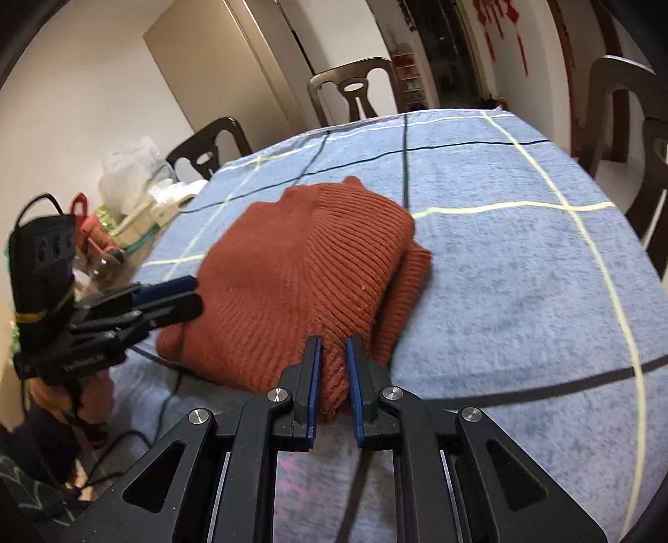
The camera is separated from the point at (330, 228) by 17.2 centimetres.
From the camera's viewpoint, the farther of the point at (378, 167) and the point at (321, 67) is the point at (321, 67).
The point at (474, 402) has a depth from the camera of 10.0 centimetres.
As the crow flies, the point at (330, 228) to the point at (321, 67) is 173.8 centimetres.
The point at (133, 236) is farther from the camera than the point at (446, 186) by 38.0 centimetres.
From the look of it, the point at (481, 125) is 30.9 centimetres from the camera.
